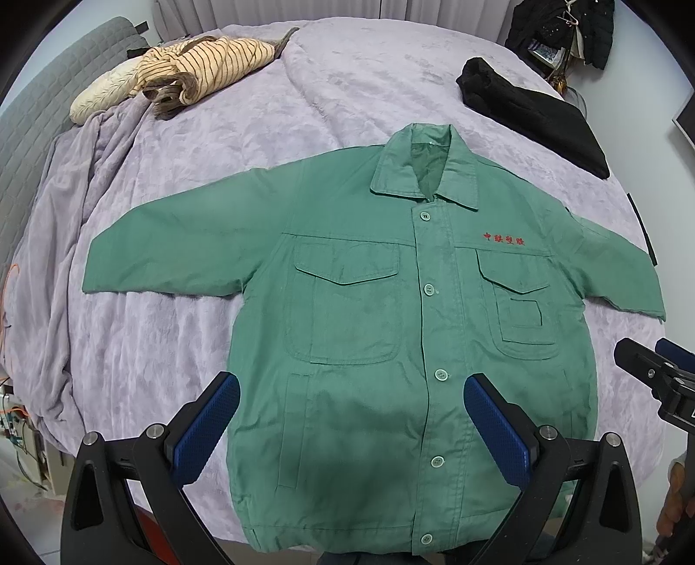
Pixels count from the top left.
Is the surface at (226, 95) nearer to the camera than the surface at (376, 284), or the other way round?
the surface at (376, 284)
What's the distance from my viewpoint to the surface at (472, 196)? (Unit: inches) Roughly is fine.
15 inches
How much distance separates the camera from the surface at (557, 214)? (Unit: inches) Roughly is fine.
14 inches
How far is the surface at (143, 240) from me, looking through this camera? (Unit: inches) Roughly is fine.
14 inches
From where the camera is, is the surface at (266, 230) the more distant one compared to the surface at (414, 361)? Return a boolean.
true
What's the length of the vector from the surface at (143, 240) to the surface at (376, 284)? (Unit: inches) Roughly is fine.
15 inches
how far is the surface at (226, 95) from the surface at (266, 230) in real life
(Unit: inches) Roughly is fine.
21 inches
